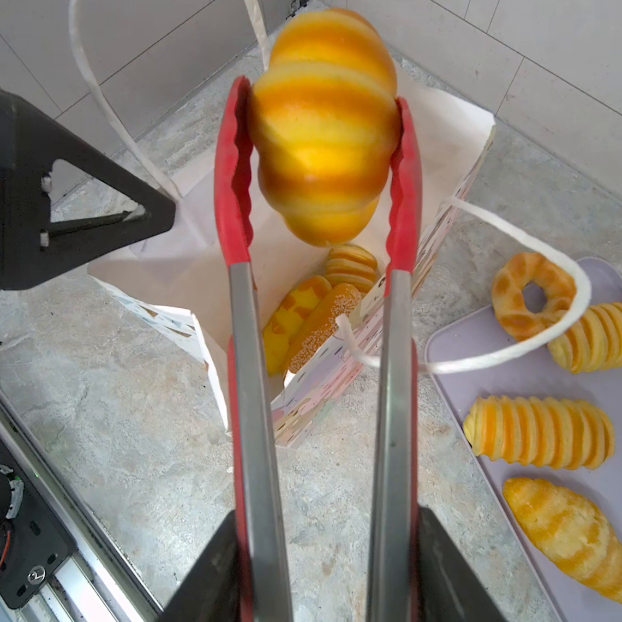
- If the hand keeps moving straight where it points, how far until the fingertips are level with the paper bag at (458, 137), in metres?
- I'd say 0.157 m.
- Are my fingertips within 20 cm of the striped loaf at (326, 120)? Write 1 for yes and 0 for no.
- 1
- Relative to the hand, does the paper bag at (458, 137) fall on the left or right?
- Confirmed: right.
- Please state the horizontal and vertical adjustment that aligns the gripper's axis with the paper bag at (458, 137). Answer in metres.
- It's 0.073 m right and 0.081 m up.
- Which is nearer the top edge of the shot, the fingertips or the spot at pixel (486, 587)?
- The fingertips are nearer the top of the shot than the spot at pixel (486, 587).
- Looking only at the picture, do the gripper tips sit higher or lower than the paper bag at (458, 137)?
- In the picture, the gripper tips appear lower than the paper bag at (458, 137).
